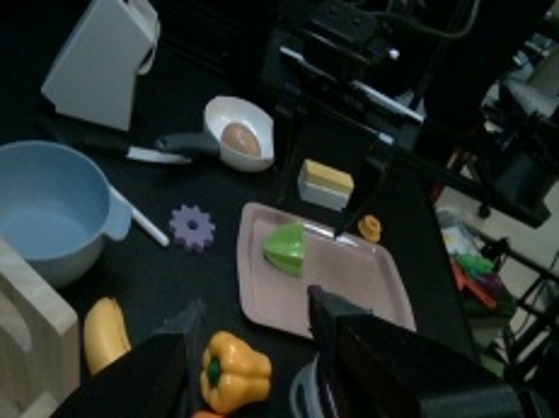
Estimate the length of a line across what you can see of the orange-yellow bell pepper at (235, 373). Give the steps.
Physical size ≈ 5.7 cm
Edge pixels: (202, 373), (269, 373)
Size in the image = 269 - 202 = 67 px
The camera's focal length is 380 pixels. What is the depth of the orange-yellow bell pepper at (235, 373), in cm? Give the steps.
Depth = focal length · physical size / size in the image = 380 · 5.7 / 67 = 32.3 cm
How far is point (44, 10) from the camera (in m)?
0.586
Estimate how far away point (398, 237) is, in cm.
53.8
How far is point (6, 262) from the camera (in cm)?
19.2
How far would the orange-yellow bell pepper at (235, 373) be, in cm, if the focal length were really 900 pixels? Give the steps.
Depth = focal length · physical size / size in the image = 900 · 5.7 / 67 = 76.6 cm
